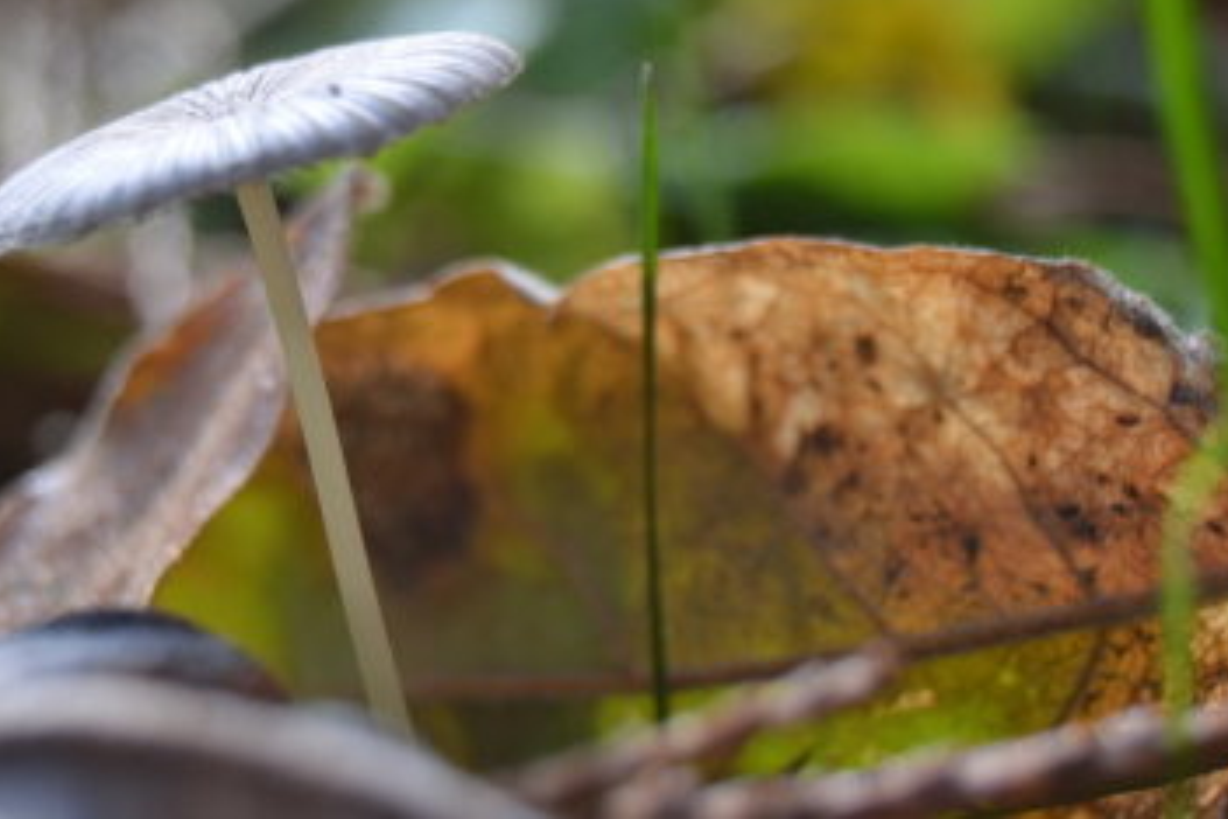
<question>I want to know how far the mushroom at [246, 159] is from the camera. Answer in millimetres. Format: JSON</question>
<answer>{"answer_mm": 154}</answer>
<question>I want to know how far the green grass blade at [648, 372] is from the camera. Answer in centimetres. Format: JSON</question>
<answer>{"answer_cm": 18.1}</answer>
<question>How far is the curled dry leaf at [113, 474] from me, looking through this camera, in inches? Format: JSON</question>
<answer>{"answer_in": 8.4}</answer>
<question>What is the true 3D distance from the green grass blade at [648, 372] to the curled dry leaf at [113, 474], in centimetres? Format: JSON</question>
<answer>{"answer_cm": 4.6}</answer>
